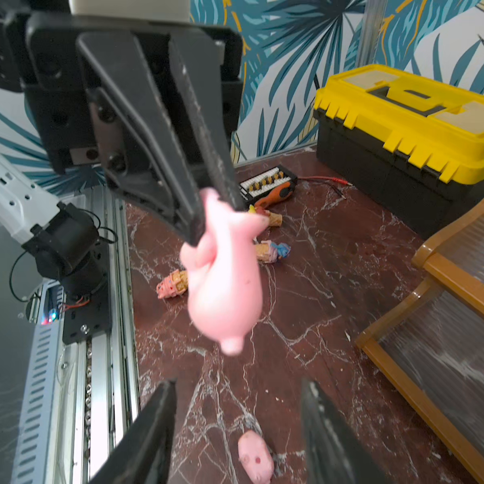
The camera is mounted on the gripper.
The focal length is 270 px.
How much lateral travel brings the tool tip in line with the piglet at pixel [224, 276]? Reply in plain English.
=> About 4 millimeters left.
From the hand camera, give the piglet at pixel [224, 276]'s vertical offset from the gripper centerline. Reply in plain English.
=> Moving 44 millimeters up aligns it.
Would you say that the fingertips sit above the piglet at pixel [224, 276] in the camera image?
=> No.
